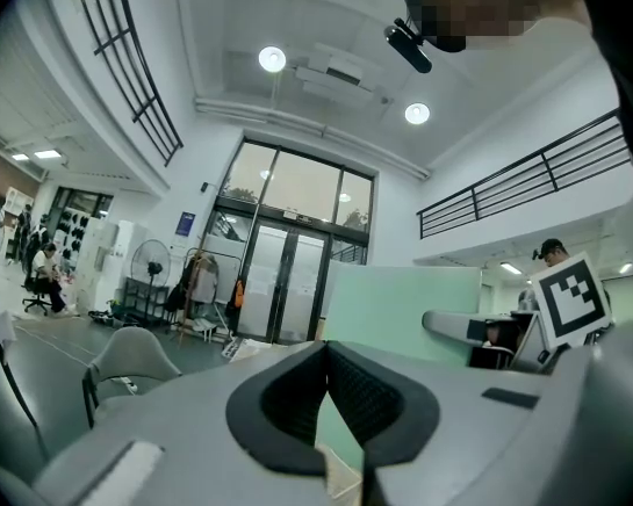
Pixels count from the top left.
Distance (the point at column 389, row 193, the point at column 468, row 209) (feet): 5.9
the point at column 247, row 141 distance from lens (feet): 11.9
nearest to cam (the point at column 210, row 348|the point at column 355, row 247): point at column 210, row 348
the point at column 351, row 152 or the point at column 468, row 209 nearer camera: point at column 468, row 209
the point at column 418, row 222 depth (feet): 13.0
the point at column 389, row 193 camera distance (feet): 12.8
